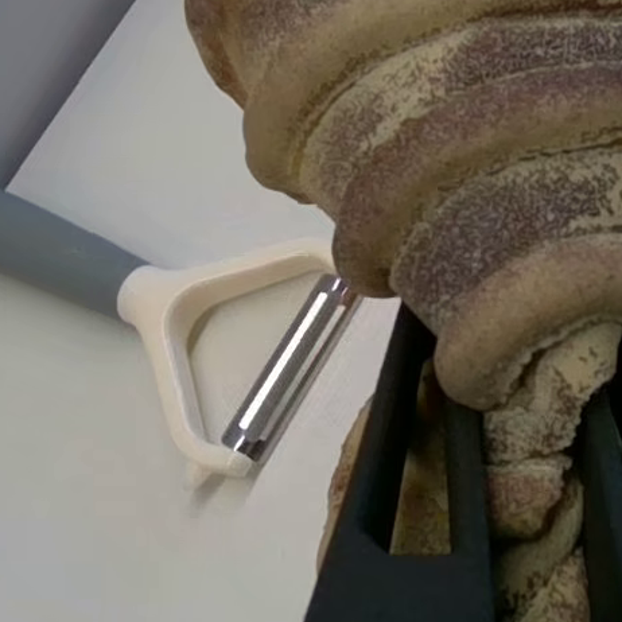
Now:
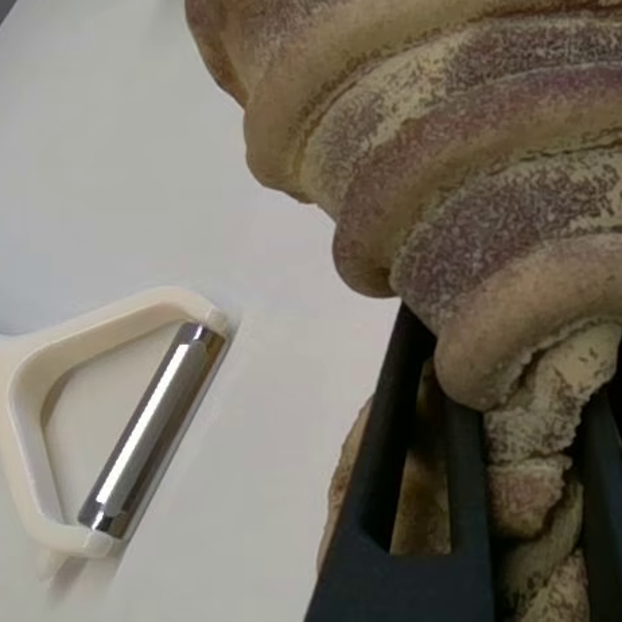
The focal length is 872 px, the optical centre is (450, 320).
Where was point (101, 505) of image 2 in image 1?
[242, 430]
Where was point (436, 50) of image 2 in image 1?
moved
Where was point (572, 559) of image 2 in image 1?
on the gripper
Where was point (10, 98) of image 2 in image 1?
[163, 45]
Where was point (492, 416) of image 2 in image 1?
on the gripper
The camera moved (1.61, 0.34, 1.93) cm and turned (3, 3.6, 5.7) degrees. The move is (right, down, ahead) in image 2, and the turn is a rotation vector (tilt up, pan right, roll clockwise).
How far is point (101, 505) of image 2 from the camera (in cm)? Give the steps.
Match in image 1: (242, 430)
Lens distortion: small
Without the rotation = (242, 430) rotated by (-3, -3.6, -5.7) degrees = (196, 502)
Parallax in x = 196 - 101 = 95 px
Pixels from centre = 196 - 450 = -254 px
Depth = (focal length × move right - pixels from centre × move ahead) / parallax = (872 × 1.61 - (-254) × 1.93) / 95 = (1403.92 - (-490.22)) / 95 = 1894.14 / 95 = 19.9 cm
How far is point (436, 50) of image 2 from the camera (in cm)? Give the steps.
Match in image 1: it moved, so can't triangulate
Depth by eye ≈ 8.4 cm
